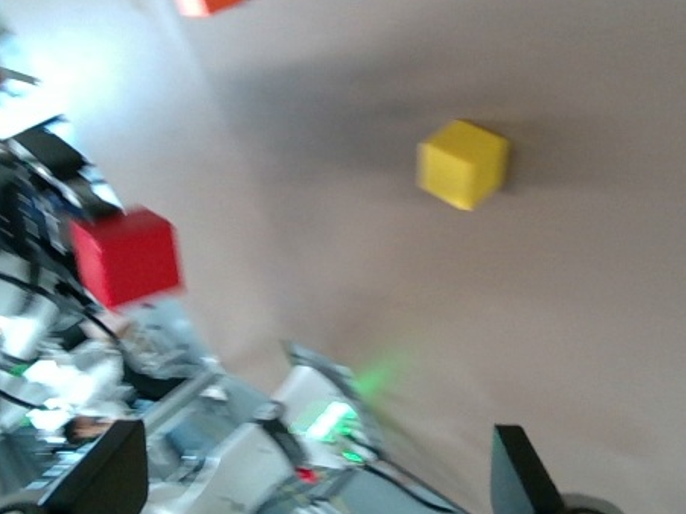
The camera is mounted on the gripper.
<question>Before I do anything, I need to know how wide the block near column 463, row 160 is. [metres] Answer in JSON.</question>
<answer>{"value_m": 0.076}</answer>
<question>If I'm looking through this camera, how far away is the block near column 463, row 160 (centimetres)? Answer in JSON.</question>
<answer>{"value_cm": 46.2}</answer>
